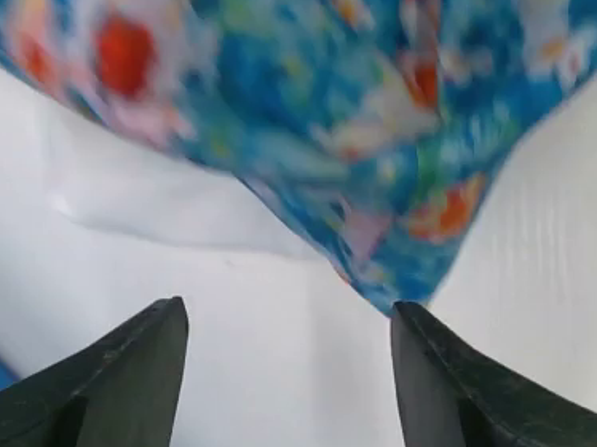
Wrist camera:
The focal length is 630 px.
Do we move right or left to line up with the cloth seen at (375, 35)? right
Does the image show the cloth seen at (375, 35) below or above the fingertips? above
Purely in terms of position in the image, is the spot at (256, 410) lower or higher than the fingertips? lower
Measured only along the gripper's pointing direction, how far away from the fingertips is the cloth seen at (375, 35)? 8.5 centimeters
